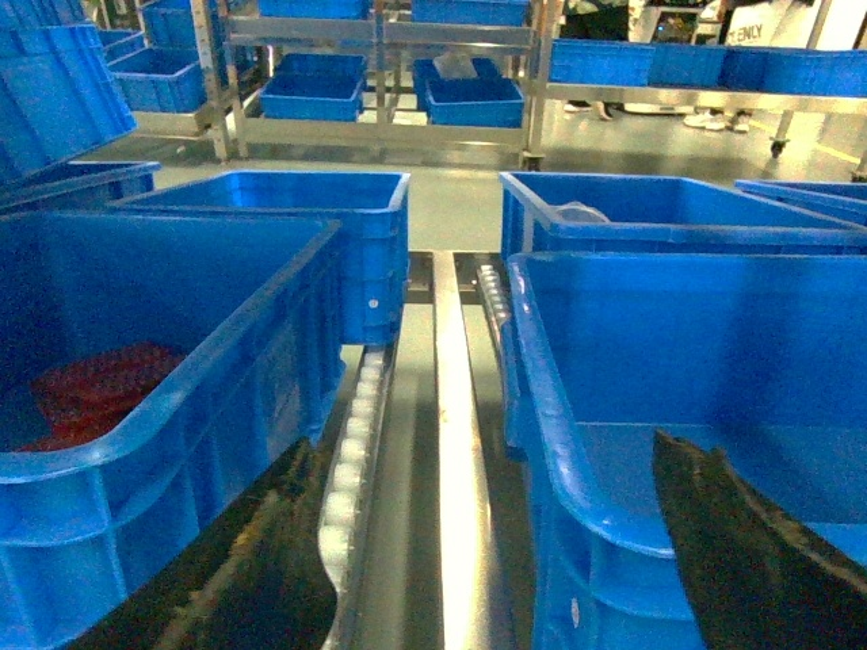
the roller track located at (354, 448) lateral displacement: 9 centimetres to the left
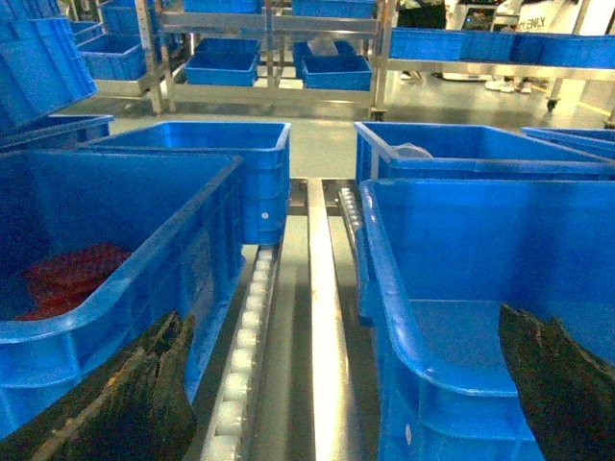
the roller track located at (245, 336) lateral displacement: 9 centimetres to the left
